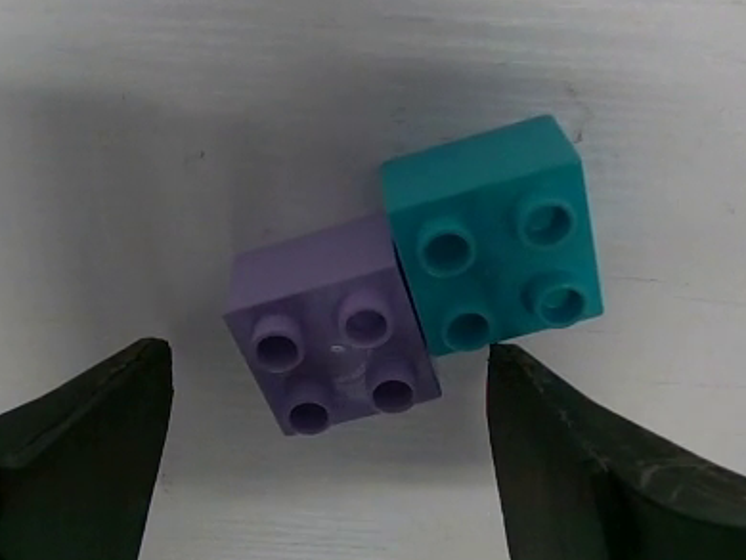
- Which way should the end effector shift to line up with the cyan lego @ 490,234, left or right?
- Right.
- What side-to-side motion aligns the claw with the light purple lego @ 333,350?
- Right by 0.2 centimetres.
